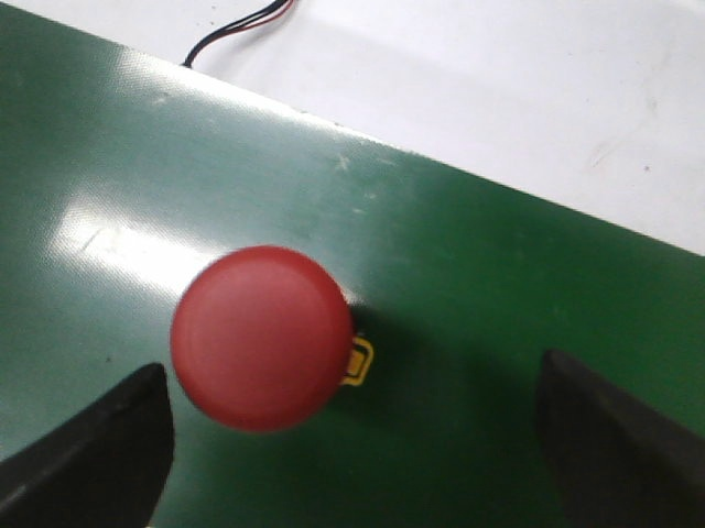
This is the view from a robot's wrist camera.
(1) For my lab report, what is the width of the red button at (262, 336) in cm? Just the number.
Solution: 3.6
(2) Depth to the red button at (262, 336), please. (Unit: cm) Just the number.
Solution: 10.3
